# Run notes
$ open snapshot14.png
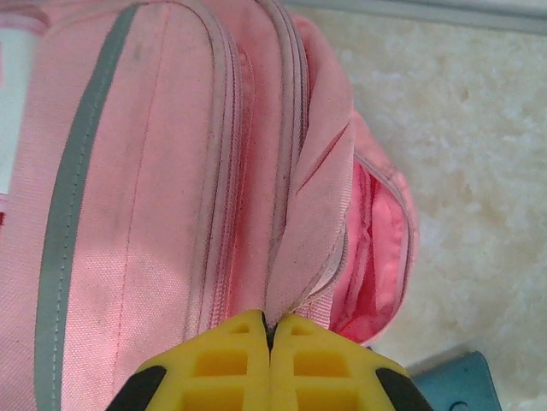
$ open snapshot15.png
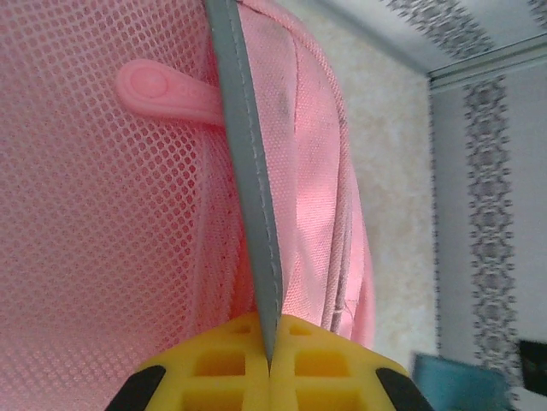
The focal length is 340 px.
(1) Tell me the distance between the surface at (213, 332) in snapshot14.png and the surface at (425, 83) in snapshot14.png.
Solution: approx. 0.396 metres
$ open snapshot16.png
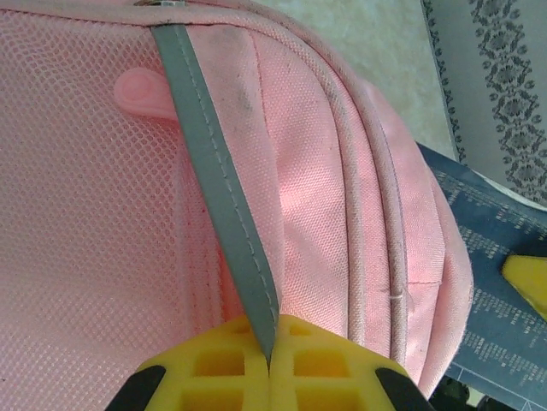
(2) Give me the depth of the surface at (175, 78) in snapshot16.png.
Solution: approx. 0.089 metres
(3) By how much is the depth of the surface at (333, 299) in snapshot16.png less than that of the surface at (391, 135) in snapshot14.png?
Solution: 0.255 metres
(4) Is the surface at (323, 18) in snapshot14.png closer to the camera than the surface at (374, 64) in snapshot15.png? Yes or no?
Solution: yes
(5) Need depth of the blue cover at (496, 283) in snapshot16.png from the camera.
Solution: approx. 0.218 metres
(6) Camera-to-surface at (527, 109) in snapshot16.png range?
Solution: approx. 0.576 metres
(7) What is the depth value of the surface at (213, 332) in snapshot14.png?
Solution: approx. 0.079 metres
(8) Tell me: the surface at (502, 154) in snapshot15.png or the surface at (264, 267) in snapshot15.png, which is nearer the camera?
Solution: the surface at (264, 267) in snapshot15.png
